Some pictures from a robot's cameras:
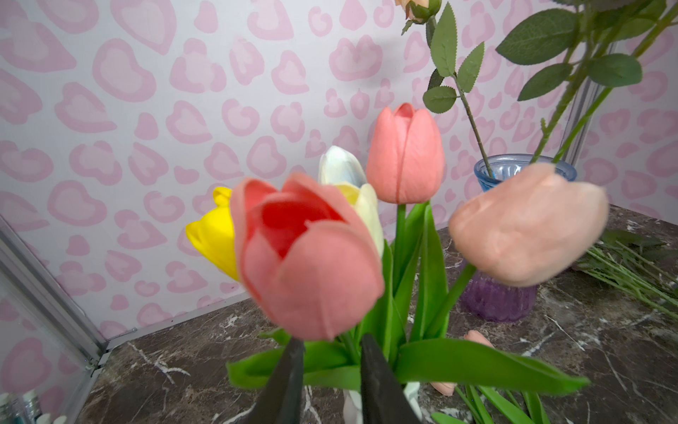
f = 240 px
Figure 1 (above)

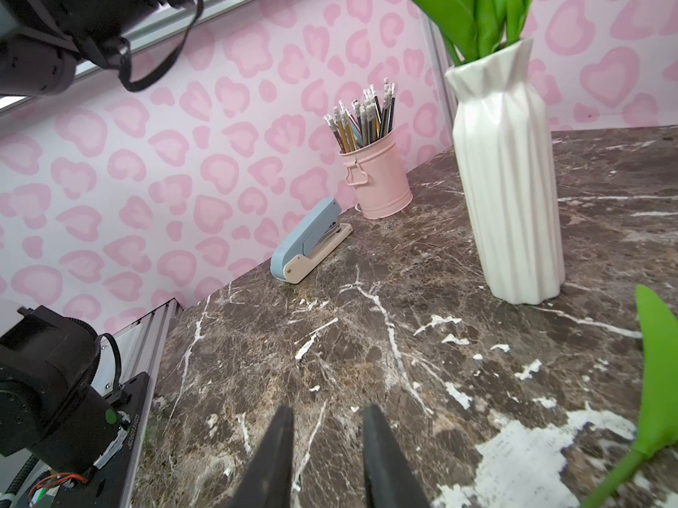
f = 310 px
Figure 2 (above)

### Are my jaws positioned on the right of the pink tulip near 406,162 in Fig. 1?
no

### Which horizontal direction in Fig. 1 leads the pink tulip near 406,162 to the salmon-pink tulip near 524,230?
right

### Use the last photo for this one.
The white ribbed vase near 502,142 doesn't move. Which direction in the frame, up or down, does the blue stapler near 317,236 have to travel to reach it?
up

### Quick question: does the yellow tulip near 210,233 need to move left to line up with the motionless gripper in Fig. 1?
no

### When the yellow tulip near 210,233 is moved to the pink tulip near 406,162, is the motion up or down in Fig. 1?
up

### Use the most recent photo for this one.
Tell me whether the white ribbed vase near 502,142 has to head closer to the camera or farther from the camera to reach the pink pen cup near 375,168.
farther

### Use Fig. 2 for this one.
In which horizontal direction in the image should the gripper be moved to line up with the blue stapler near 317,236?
left

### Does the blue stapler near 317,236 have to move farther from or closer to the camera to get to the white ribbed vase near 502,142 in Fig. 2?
closer

